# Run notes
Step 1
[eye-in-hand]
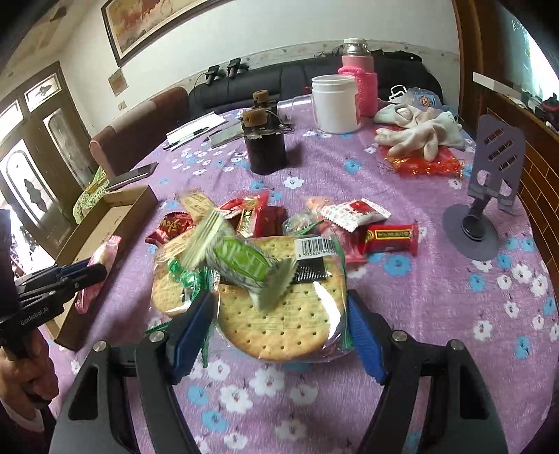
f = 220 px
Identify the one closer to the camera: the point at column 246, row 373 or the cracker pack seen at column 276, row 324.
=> the cracker pack seen at column 276, row 324
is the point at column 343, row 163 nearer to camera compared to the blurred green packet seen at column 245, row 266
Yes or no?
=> no
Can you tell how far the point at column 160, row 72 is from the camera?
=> 54.4 inches
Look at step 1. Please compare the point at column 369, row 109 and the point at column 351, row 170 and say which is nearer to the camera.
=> the point at column 351, row 170
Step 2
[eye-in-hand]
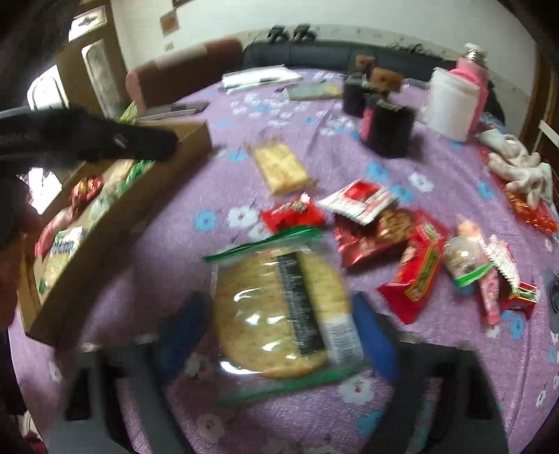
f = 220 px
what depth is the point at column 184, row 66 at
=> 39.4 inches
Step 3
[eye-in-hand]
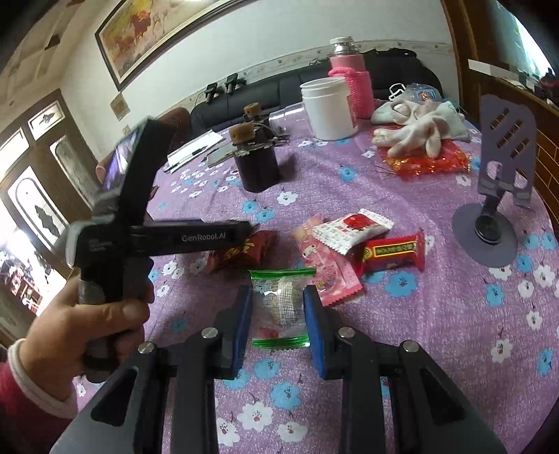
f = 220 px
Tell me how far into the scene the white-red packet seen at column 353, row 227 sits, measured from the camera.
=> 6.4 inches
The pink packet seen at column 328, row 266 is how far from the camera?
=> 6.3 inches
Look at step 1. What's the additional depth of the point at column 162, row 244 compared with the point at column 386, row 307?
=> 2.9 inches
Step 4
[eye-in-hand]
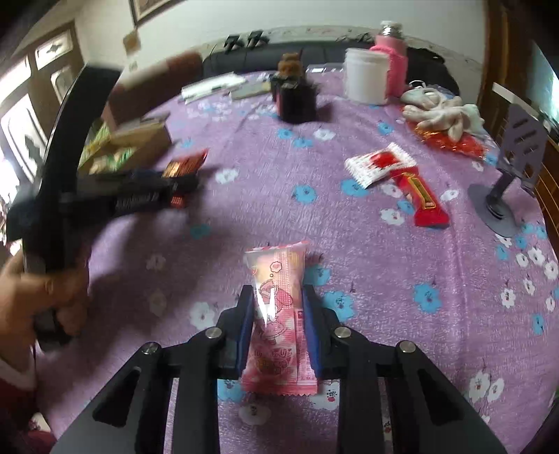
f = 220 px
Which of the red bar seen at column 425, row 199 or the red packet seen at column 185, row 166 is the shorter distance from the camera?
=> the red bar
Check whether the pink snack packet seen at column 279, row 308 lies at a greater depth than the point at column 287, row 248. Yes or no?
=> no
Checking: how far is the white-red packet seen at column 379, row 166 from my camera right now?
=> 7.3 inches
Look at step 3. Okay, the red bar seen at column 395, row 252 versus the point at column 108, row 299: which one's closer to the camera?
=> the point at column 108, row 299
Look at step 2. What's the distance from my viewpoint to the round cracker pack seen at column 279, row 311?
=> 4.2 inches
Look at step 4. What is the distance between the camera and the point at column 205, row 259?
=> 6.2 inches
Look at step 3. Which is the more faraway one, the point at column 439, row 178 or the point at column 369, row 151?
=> the point at column 369, row 151
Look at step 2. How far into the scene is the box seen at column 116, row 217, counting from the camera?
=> 5.9 inches
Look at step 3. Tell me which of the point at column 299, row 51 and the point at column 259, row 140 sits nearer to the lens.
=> the point at column 259, row 140
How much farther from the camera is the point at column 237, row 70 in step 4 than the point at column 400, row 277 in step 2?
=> 42.5 inches
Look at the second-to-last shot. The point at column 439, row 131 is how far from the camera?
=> 8.2 inches
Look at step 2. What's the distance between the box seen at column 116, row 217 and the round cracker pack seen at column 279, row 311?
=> 6.4 inches
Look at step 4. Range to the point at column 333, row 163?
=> 8.3 inches
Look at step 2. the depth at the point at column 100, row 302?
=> 5.1 inches
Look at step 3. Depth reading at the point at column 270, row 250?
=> 8.4 inches
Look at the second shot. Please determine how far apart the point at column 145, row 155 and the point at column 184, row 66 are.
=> 59.8 inches
